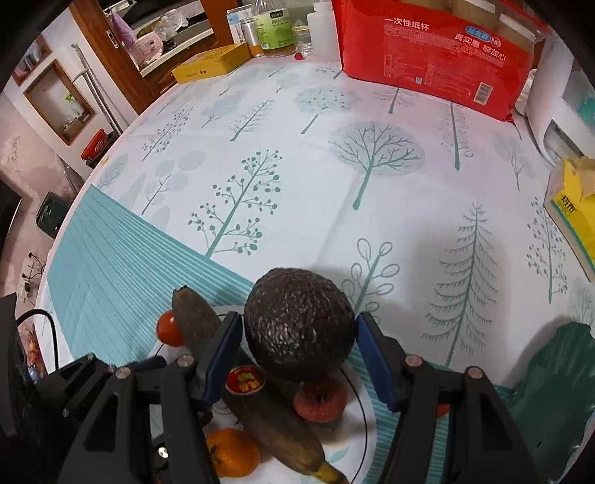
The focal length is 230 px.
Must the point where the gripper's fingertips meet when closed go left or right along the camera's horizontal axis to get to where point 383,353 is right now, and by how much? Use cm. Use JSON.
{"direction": "right", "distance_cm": 3.2}

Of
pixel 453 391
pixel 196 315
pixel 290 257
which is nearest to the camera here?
pixel 453 391

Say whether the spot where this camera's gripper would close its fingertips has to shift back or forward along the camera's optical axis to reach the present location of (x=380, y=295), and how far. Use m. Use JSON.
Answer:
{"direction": "forward", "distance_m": 0.019}

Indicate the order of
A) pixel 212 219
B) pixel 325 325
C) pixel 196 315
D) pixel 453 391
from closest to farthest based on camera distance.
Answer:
pixel 453 391 → pixel 325 325 → pixel 196 315 → pixel 212 219

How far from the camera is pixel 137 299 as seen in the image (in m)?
0.18

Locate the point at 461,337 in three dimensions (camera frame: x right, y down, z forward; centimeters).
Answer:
(11.8, 5.9, 12.5)

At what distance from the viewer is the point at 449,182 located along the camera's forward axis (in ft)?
0.56

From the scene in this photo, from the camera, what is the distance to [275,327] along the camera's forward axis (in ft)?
0.33

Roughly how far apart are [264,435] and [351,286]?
0.367 ft

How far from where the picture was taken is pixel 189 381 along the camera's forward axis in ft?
0.21

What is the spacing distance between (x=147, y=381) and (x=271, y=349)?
5.8 centimetres

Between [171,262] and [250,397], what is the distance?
0.14 metres

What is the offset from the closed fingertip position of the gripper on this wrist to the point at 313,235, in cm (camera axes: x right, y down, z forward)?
(1.0, -5.2, 4.4)

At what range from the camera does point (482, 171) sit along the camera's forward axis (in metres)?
0.17

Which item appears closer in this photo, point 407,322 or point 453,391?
point 453,391

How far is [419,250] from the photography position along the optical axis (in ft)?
0.51

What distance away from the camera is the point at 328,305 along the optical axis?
10.2cm

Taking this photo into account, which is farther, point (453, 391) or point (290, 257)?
point (290, 257)

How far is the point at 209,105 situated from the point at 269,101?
11.0cm

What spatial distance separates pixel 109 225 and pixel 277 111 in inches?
10.79

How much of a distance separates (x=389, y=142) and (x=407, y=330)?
17.8cm

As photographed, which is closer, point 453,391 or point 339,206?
point 453,391

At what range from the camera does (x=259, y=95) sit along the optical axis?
0.27m

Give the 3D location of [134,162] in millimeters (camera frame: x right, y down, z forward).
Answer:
(-267, -152, 275)

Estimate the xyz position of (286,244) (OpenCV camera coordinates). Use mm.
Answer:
(-9, -9, 174)

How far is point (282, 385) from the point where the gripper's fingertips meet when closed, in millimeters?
53

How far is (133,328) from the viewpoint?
0.557 feet
